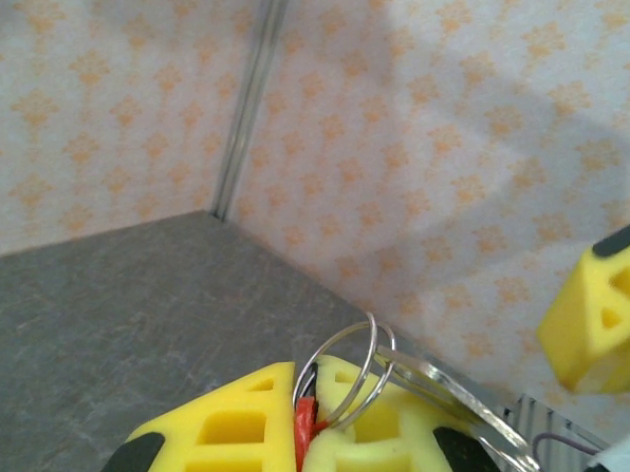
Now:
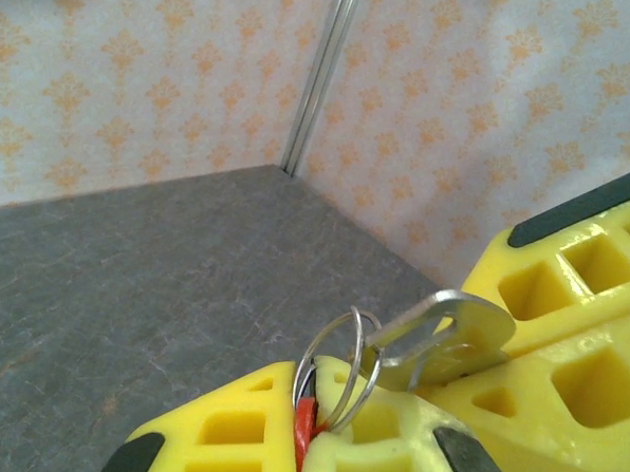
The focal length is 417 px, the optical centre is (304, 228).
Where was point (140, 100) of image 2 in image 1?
[56, 157]
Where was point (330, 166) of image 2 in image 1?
[259, 208]
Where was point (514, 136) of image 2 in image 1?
[423, 172]
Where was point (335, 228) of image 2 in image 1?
[268, 269]
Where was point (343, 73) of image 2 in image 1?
[264, 119]
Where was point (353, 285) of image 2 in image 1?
[288, 325]
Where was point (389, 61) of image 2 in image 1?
[307, 107]
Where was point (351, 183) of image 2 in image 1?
[281, 223]
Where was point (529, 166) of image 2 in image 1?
[439, 197]
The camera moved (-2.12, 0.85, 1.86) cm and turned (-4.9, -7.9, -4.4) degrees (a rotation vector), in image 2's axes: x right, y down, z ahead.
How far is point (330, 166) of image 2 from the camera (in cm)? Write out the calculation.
In image 1: (259, 208)
Lens distortion: small
Without the rotation = (259, 208) rotated by (4.9, 7.9, 4.4) degrees = (320, 171)
Disparity in x = 320 - 330 = -10 px
Pixels from centre = 320 - 304 = 16 px
Depth = (focal length · move right - pixels from centre · move ahead) / disparity = (417 · (-2.12) - 16 · 1.86) / (-10) = (-884.04 - 29.76) / (-10) = -913.8 / (-10) = 91.4 cm
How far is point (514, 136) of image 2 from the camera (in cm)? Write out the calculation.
In image 1: (423, 172)
Lens distortion: small
Without the rotation = (423, 172) rotated by (4.9, 7.9, 4.4) degrees = (496, 144)
Disparity in x = 496 - 514 = -18 px
Pixels from centre = 496 - 304 = 192 px
Depth = (focal length · move right - pixels from centre · move ahead) / disparity = (417 · (-2.12) - 192 · 1.86) / (-18) = (-884.04 - 357.12) / (-18) = -1241.16 / (-18) = 69.0 cm
